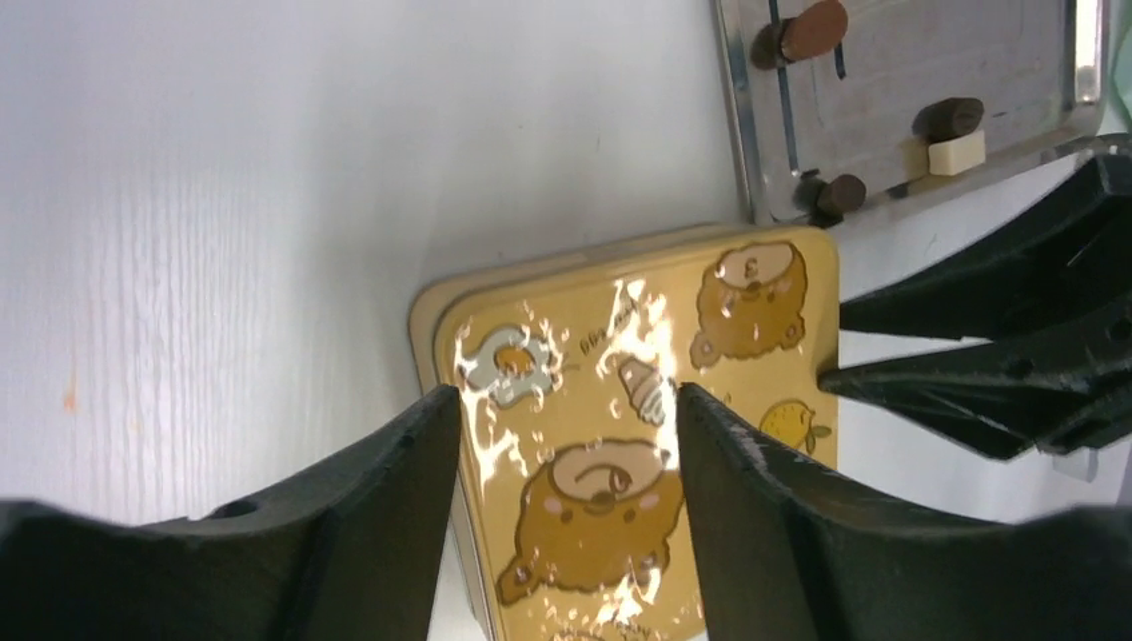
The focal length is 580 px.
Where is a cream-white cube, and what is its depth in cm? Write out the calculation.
Location: (956, 154)
Edge pixels: (929, 164), (984, 147)
Span in the image = √((984 − 929)² + (164 − 147)²) = 58 px
True span ≈ 3.8 cm
Depth = focal length × true span / span in the image = 580 × 3.8 / 58 = 38.0 cm
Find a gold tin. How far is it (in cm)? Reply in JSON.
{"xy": [568, 337], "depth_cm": 21.4}
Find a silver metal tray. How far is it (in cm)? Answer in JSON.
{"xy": [1008, 52], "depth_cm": 38.6}
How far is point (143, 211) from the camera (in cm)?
20.2
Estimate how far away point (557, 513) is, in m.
0.226
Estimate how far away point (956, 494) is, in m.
0.445
